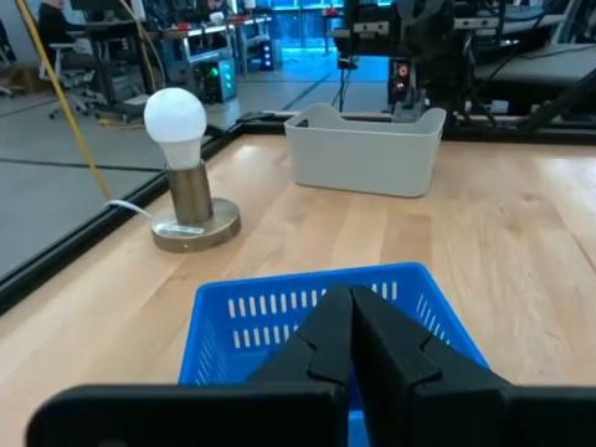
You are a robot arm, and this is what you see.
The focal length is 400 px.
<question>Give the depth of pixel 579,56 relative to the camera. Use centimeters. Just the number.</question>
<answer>97.6</answer>
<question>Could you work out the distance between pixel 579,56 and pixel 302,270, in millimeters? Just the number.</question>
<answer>1027</answer>
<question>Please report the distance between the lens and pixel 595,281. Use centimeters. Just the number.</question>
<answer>33.7</answer>
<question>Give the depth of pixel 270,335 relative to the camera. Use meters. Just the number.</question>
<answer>0.287</answer>
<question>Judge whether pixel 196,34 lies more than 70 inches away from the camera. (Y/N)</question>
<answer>Y</answer>
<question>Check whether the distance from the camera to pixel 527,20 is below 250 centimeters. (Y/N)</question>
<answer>Y</answer>
